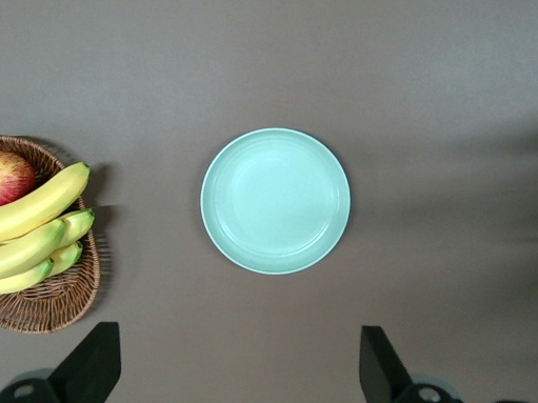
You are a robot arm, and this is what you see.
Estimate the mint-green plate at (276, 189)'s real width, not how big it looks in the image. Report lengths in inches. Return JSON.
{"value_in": 7.8}

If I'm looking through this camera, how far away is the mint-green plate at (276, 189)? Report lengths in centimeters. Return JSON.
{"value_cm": 56.0}

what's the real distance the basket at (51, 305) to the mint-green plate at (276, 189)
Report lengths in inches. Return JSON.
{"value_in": 14.4}

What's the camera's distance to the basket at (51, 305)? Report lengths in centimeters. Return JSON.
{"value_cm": 58.5}

